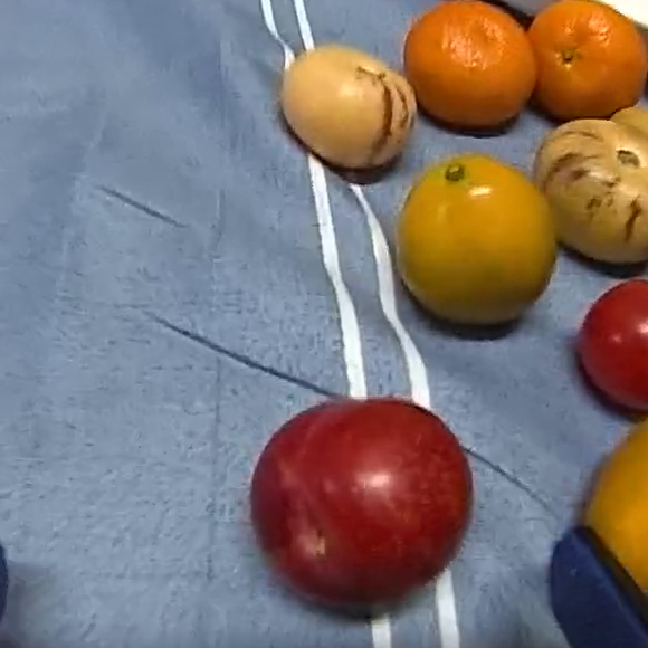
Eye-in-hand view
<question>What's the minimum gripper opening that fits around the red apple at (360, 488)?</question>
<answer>3.7 cm.</answer>
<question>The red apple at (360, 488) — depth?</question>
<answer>10.4 cm.</answer>
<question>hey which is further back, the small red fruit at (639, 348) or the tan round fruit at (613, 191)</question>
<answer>The tan round fruit.</answer>
